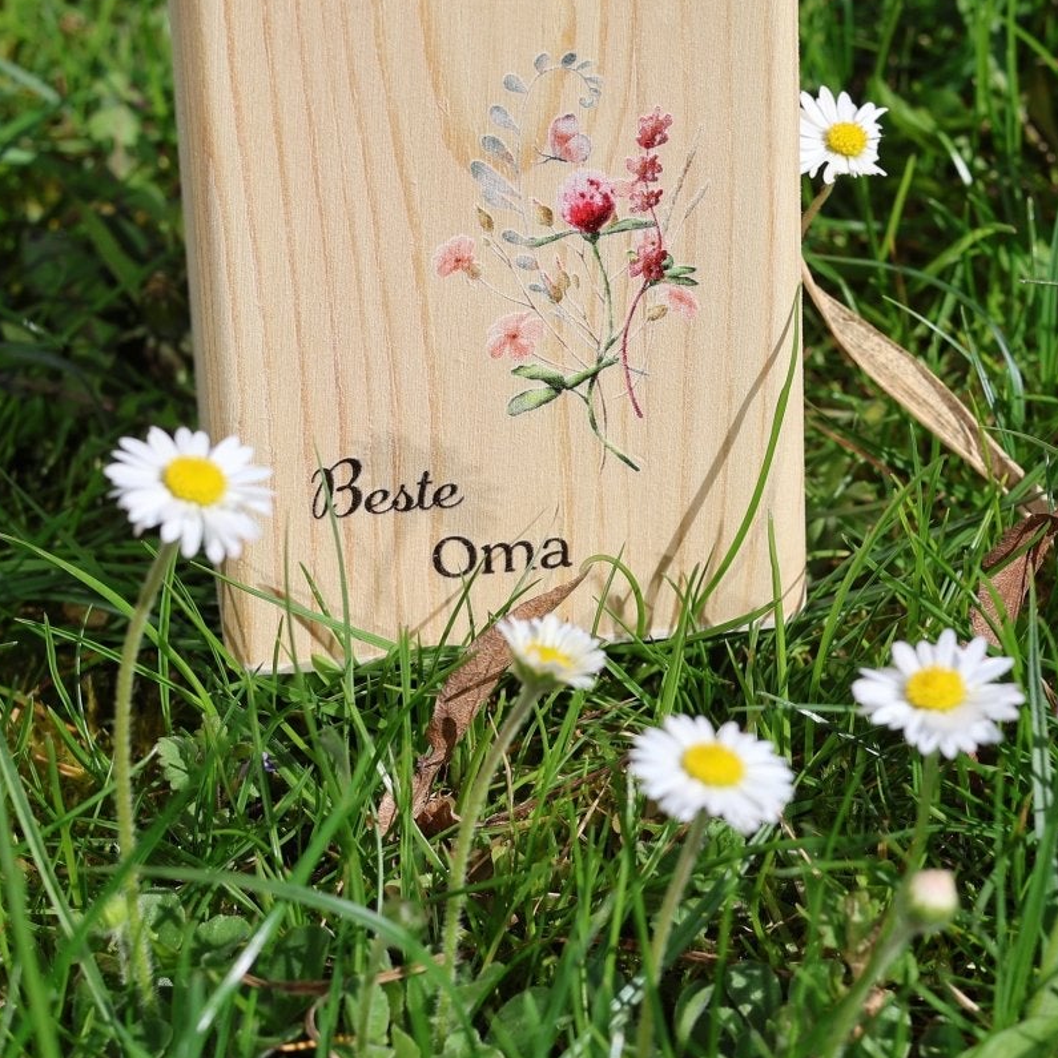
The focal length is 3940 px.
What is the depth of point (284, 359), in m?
0.478
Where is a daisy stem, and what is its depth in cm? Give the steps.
Pixel: (123, 760)
Opposite edges: (133, 984), (161, 542)
Span in the image = sqrt((161 - 133)^2 + (984 - 542)^2) = 443 px
Physical span ≈ 5.1 cm
Depth = focal length * physical span / span in the image = 3940 * 5.1 / 443 = 45.4 cm
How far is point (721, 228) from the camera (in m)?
0.481
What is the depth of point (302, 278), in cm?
47.3
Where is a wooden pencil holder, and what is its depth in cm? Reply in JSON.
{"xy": [493, 218], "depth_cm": 47.3}
